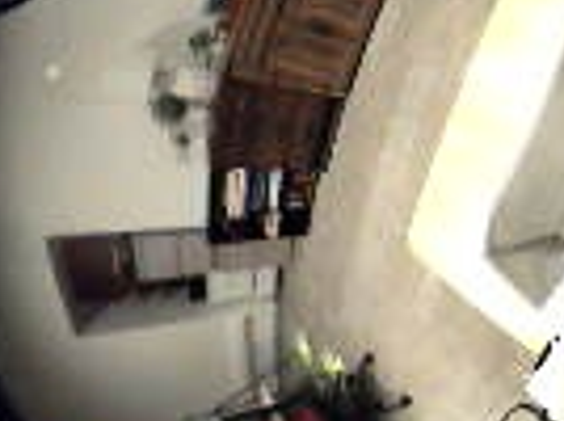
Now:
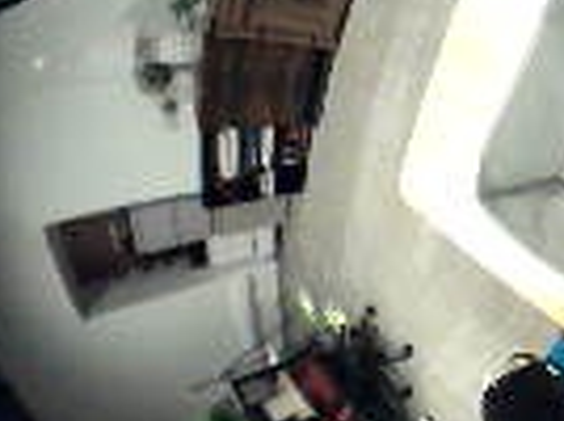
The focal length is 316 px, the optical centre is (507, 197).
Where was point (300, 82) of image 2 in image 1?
[311, 128]
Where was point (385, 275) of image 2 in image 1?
[385, 325]
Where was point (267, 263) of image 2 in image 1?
[266, 303]
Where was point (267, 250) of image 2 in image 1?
[267, 290]
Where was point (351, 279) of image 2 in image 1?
[350, 327]
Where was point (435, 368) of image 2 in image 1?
[433, 420]
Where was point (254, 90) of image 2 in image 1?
[265, 132]
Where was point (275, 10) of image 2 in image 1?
[290, 56]
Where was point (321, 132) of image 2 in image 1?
[329, 180]
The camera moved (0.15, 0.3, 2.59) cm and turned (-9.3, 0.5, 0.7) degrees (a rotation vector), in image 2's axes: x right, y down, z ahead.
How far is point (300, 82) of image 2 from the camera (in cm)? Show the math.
In image 1: (311, 128)
Lens distortion: too large to triangulate
Estimated depth: about 181.7 cm
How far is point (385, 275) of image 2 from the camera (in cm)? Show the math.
In image 1: (385, 325)
Lens distortion: too large to triangulate
Estimated depth: about 189.7 cm
